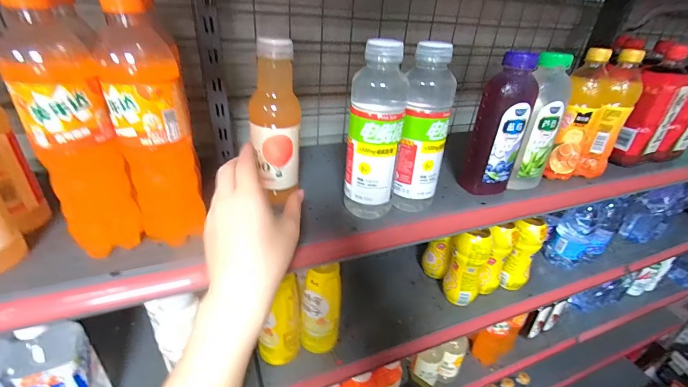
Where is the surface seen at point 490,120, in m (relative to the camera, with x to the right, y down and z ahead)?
(0.203, -0.100, 0.456)

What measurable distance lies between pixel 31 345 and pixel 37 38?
0.337 metres

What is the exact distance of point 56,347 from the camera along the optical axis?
0.388 m

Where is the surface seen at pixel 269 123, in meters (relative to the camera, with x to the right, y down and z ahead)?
(-0.090, -0.085, 0.398)

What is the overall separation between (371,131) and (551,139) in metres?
0.301

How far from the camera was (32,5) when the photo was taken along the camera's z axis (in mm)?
247

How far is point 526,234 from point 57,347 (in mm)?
752

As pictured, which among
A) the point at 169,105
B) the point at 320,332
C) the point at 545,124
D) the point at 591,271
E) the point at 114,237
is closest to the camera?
the point at 169,105

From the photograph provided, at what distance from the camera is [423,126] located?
0.388 m

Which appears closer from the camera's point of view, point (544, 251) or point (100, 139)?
point (100, 139)

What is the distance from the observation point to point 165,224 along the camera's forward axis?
1.148ft

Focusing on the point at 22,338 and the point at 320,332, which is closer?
the point at 22,338

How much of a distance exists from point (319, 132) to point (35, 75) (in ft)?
1.415

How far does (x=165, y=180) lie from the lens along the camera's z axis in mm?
327

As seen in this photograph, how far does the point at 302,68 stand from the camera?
0.581 metres

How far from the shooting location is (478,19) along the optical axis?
652 millimetres

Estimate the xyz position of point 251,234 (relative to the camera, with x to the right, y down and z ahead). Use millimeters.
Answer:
(-79, 35, 279)

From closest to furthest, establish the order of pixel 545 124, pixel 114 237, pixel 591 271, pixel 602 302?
pixel 114 237, pixel 545 124, pixel 591 271, pixel 602 302

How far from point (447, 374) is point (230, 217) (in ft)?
2.463

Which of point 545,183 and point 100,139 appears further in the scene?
point 545,183

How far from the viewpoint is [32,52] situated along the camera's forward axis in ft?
0.822

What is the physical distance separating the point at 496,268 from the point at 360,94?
0.485 metres

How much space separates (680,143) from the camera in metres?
0.658
